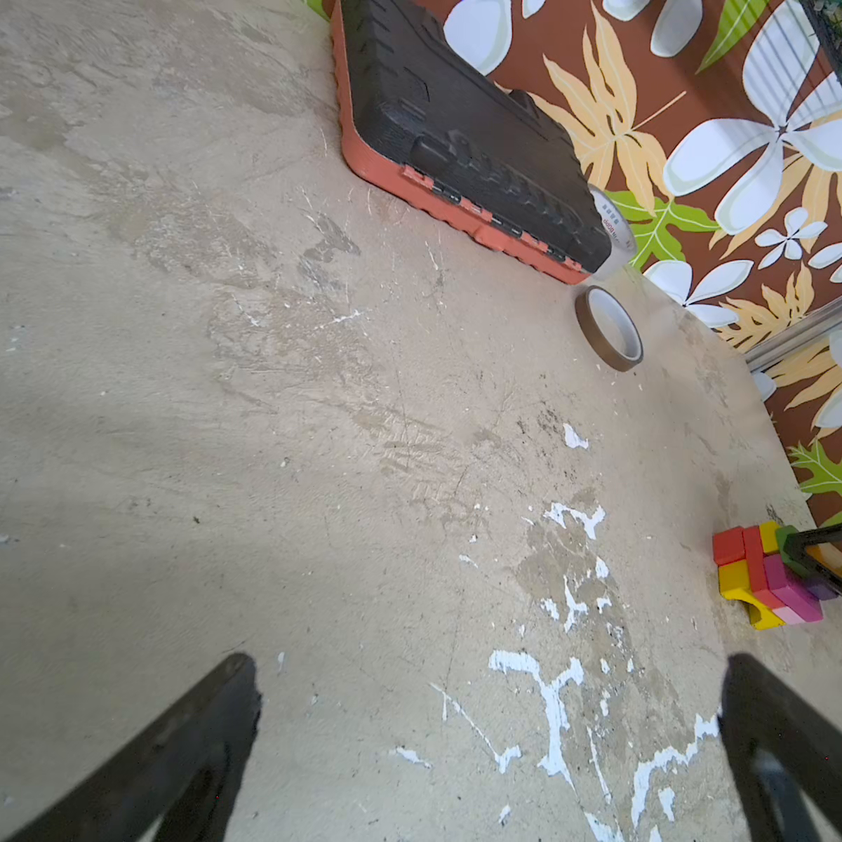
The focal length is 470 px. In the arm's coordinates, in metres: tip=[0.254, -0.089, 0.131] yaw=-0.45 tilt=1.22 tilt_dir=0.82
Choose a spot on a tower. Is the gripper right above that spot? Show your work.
Tower: at (767, 583)
Spot straight below the gripper: (267, 739)
Gap right in the picture ~ 0.373 m
Gap up in the picture ~ 0.116 m
Picture right, in the arm's axes = (cos(yaw), sin(yaw)) = (cos(-0.45), sin(-0.45)) = (0.900, -0.435)
Picture up, in the arm's axes = (-sin(yaw), cos(yaw)) = (0.435, 0.900)
Move = gap right * picture right + gap up * picture up = 0.373 * (0.900, -0.435) + 0.116 * (0.435, 0.900) = (0.386, -0.058) m
Target = tip + move = (0.254, -0.089) + (0.386, -0.058) = (0.640, -0.147) m
Length of the move = sqrt(0.386**2 + (-0.058)**2) = 0.390 m
Lined up (within 0.02 m)? 0.390 >= 0.02, so no
